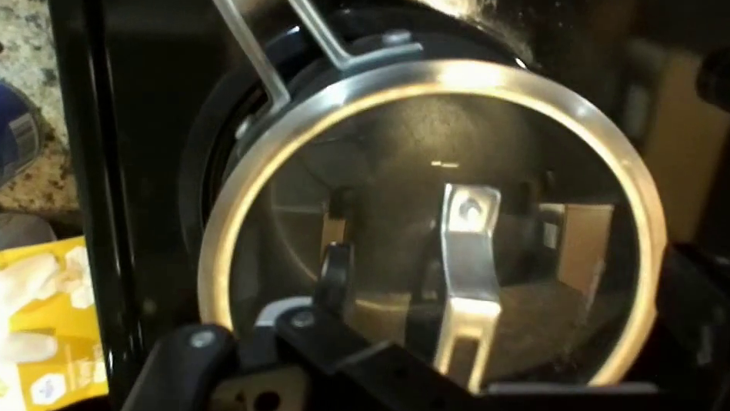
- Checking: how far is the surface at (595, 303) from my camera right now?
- 245 millimetres
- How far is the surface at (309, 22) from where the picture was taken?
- 191 millimetres
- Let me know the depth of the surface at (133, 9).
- 288 millimetres
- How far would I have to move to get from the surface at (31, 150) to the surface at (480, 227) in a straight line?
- 291 millimetres
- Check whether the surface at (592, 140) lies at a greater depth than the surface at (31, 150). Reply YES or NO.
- NO
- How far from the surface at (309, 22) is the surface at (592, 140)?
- 105 millimetres
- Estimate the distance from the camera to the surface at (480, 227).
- 189 millimetres
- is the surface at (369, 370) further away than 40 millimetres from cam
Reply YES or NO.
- YES
